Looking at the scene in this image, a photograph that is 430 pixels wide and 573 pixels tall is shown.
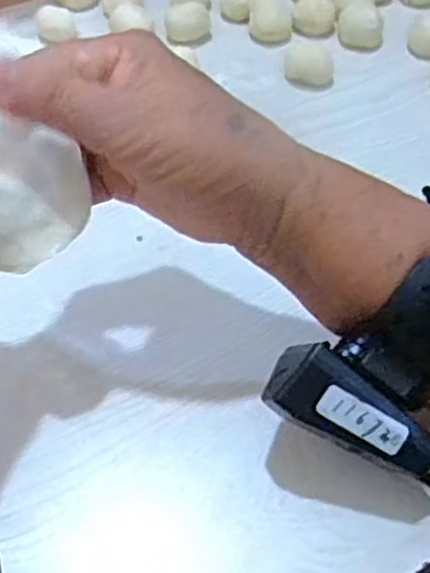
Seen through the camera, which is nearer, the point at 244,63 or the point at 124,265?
the point at 124,265

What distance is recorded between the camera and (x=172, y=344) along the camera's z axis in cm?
36.3

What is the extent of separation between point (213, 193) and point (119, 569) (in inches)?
6.47

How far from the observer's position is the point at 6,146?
26.6 centimetres

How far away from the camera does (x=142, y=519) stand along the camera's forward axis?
0.315 meters

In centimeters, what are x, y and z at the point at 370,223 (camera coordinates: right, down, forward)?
(5.9, -2.4, 27.2)

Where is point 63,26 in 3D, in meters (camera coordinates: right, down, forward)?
(-0.107, -0.183, 0.495)

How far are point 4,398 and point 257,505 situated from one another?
0.430ft

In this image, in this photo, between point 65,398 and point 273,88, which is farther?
point 273,88

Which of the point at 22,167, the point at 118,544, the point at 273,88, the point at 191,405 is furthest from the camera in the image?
the point at 273,88

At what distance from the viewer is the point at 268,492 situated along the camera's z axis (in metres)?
0.321

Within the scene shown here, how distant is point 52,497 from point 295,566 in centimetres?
11.1

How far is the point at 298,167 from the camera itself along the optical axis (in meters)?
0.271

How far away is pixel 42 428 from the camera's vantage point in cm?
33.5

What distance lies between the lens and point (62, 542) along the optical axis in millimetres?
306

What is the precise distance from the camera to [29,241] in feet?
0.899

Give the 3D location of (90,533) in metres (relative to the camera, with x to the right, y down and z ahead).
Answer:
(-0.055, 0.108, 0.310)

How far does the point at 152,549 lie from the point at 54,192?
0.159m

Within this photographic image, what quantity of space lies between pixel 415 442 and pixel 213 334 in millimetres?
118

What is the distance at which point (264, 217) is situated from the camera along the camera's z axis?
27.6 centimetres

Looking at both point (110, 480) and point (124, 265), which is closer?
point (110, 480)

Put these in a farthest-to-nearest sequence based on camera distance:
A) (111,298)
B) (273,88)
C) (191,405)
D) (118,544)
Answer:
(273,88) → (111,298) → (191,405) → (118,544)

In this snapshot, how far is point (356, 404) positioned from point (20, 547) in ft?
0.510
